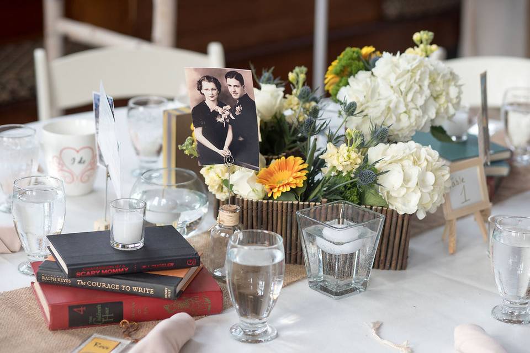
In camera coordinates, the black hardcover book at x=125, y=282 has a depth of 1.29 metres.
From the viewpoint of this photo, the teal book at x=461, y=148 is 1.81 metres away.
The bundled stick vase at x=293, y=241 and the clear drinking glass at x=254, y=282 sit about 0.25 metres from each other.
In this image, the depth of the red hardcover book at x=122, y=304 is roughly 1.29 metres.
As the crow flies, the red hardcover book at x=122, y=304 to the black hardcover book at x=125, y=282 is 0.03 metres.
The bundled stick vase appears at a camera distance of 1.48 metres.
